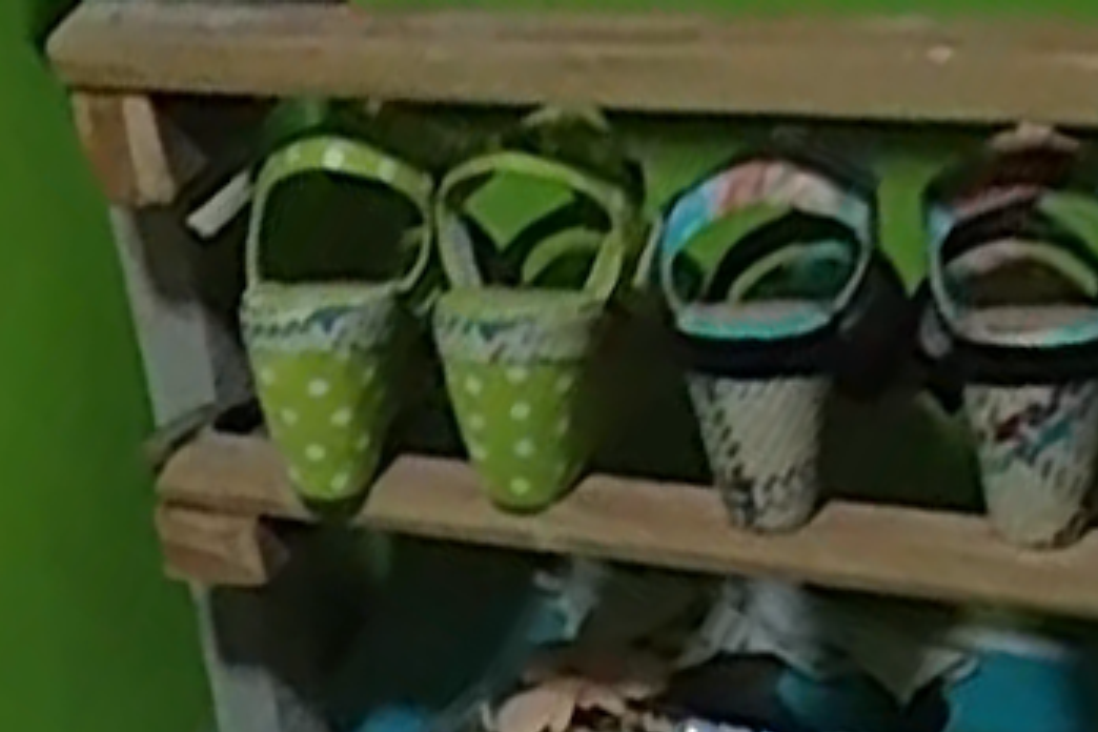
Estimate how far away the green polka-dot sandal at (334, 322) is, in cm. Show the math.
Edges: (367, 141), (297, 497)
Physical size ≈ 14.6 cm
Size in the image = √((367 - 297)² + (497 - 141)²) = 363 px
Focal length ≈ 2210 px
Depth = focal length × physical size / size in the image = 2210 × 14.6 / 363 = 88.9 cm
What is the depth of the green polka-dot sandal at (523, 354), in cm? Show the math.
Edges: (562, 161), (491, 502)
Physical size ≈ 13.7 cm
Size in the image = √((562 - 491)² + (502 - 161)²) = 348 px
Depth = focal length × physical size / size in the image = 2210 × 13.7 / 348 = 87.0 cm
